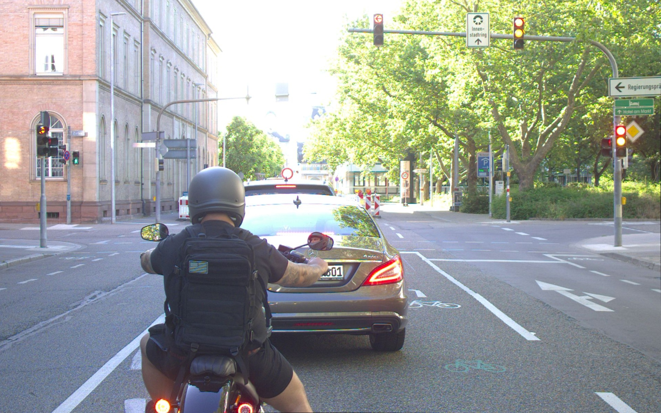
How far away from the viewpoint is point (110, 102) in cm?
4934

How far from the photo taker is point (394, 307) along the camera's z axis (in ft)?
31.9

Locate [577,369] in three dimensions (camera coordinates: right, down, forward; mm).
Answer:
(2113, 1409, 10003)

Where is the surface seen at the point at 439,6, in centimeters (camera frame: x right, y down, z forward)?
(495, -865, 5231)

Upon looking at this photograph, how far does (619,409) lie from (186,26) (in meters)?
66.9

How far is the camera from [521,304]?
15490 mm

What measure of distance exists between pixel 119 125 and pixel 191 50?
23.3m

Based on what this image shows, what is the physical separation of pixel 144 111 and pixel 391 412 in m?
51.2

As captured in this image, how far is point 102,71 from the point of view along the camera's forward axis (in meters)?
48.2

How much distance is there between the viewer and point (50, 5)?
158 ft

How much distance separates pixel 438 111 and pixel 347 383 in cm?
6321

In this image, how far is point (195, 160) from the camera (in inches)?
3045

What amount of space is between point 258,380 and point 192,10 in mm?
72272

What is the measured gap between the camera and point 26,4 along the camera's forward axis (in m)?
48.3

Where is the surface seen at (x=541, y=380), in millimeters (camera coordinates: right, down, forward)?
(1707, 1420, 9472)

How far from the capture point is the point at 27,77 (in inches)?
1900

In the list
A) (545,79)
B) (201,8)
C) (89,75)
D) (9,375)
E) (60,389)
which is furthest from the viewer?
(201,8)

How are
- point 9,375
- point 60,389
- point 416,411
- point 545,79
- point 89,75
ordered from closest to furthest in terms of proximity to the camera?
point 416,411 < point 60,389 < point 9,375 < point 89,75 < point 545,79

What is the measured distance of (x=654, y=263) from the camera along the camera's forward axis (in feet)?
79.5

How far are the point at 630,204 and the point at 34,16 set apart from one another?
26605mm

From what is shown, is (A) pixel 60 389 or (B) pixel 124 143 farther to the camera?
(B) pixel 124 143
